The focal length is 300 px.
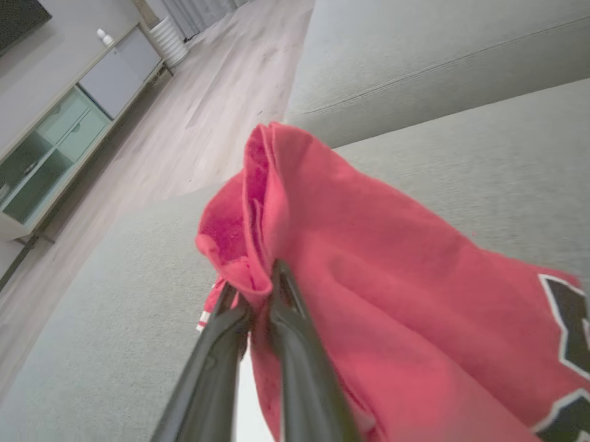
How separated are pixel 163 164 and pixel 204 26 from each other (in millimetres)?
2781

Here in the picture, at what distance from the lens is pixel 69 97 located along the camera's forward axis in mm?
1880

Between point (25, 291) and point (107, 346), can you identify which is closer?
point (107, 346)

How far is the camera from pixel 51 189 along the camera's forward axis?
1.728 meters

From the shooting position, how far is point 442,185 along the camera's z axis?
0.846 feet

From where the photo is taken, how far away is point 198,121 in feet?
5.722

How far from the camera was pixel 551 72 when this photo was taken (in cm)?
41.9

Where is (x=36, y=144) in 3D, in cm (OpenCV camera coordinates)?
(-158.2, -48.0, 168.4)

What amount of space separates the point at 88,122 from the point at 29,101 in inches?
19.35

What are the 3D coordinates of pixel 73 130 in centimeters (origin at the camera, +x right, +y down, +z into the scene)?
(-147.4, -61.3, 187.8)

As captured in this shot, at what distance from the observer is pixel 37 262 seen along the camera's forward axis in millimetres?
1612

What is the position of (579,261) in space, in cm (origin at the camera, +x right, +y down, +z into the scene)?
(15.7, 2.3, 18.1)

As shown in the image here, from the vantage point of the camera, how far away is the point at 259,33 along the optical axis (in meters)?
2.300

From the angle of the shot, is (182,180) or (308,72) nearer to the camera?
(308,72)

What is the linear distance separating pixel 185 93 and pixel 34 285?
1633mm

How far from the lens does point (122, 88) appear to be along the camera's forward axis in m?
2.272

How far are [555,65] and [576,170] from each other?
0.286 metres

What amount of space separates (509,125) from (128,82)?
275.5cm

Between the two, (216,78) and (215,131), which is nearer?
(215,131)

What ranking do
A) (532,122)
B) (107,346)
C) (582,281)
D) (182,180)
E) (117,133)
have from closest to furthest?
(582,281) → (532,122) → (107,346) → (182,180) → (117,133)

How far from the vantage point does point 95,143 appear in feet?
6.588

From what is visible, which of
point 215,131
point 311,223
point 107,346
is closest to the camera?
point 311,223

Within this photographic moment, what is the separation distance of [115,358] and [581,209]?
0.410 metres
